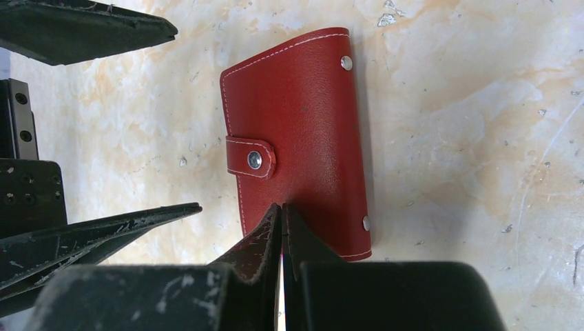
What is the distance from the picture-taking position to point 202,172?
217mm

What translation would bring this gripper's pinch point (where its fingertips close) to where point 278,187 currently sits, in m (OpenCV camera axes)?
(-0.003, -0.010, 0.004)

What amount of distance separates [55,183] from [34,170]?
0.47 inches

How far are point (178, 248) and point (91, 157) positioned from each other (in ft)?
0.578

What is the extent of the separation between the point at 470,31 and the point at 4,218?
0.213 m

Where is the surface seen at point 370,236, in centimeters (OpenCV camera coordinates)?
(3.6, 3.2, 13.7)

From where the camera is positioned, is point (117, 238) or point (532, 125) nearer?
point (532, 125)

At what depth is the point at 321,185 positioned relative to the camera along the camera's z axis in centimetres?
13.7

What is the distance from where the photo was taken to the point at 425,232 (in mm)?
129

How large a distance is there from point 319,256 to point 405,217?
67 mm

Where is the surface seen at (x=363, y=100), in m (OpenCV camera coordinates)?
(0.034, -0.032, 0.143)

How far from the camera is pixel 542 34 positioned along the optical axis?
0.339 ft

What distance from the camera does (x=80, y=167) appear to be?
352mm

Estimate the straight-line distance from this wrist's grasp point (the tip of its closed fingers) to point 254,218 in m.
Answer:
0.028

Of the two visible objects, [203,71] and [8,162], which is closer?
[8,162]

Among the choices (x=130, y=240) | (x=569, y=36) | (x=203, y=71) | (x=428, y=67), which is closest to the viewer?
(x=569, y=36)

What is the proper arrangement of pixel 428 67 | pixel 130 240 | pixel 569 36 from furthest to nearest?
pixel 130 240 > pixel 428 67 > pixel 569 36

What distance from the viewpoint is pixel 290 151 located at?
146 mm

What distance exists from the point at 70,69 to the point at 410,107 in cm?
39.9

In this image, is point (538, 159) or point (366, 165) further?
point (366, 165)

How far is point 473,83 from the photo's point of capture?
4.57 inches

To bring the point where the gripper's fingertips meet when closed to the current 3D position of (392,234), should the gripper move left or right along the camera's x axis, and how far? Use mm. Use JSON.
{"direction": "right", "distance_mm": 51}

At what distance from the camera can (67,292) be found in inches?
1.25

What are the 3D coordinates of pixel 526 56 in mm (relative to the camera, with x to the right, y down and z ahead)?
(85, -40, 106)

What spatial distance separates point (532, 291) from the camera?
0.109 m

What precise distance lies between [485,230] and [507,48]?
0.228 feet

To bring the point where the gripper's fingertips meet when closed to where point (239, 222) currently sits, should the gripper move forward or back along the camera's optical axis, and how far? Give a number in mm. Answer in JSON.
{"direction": "forward", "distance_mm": 48}
